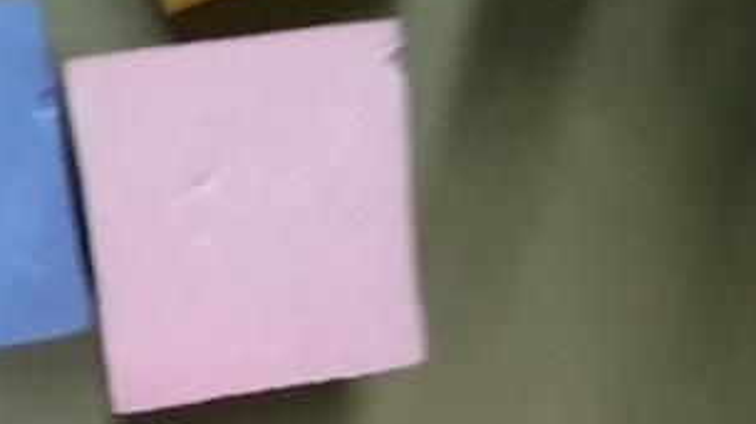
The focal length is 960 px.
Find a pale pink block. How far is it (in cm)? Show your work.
Position in the image: (244, 162)
Edge pixels: (230, 39), (279, 385)
Apparent size = sqrt((279 - 230)**2 + (385 - 39)**2) = 349 px
True size ~ 6.2 cm
Depth = focal length * true size / apparent size = 960 * 6.2 / 349 = 17.1 cm
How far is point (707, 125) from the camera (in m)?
0.247
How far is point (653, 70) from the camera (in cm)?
24.3
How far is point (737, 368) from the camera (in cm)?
26.1
